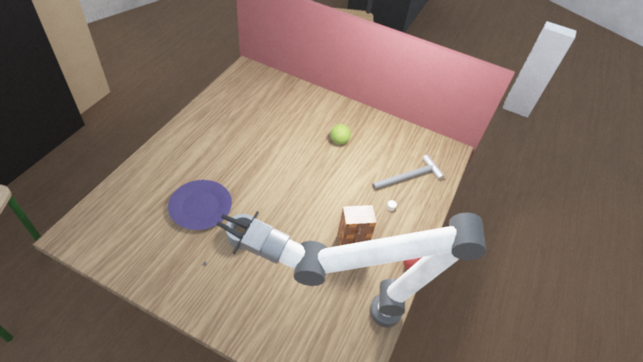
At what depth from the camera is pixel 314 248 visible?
1.041 m

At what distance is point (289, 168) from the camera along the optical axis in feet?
5.498

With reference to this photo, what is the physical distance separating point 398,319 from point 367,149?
70.5cm

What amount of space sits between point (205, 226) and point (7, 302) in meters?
1.068

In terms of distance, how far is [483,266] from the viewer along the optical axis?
2.188m

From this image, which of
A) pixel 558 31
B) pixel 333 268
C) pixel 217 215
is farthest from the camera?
pixel 558 31

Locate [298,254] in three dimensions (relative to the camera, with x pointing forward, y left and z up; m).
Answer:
(1.032, 0.053, -0.168)

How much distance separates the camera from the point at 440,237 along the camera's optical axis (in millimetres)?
990

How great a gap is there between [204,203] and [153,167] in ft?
0.837

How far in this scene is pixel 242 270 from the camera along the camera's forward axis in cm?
139.6

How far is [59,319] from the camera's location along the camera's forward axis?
6.064 feet

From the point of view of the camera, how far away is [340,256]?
40.17 inches

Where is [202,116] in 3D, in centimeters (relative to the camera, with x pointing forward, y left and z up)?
(180.6, 47.7, 25.6)

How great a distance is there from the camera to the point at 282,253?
3.389ft

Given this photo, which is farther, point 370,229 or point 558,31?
point 558,31

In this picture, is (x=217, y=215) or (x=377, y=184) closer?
(x=217, y=215)

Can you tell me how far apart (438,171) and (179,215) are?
94.2 cm
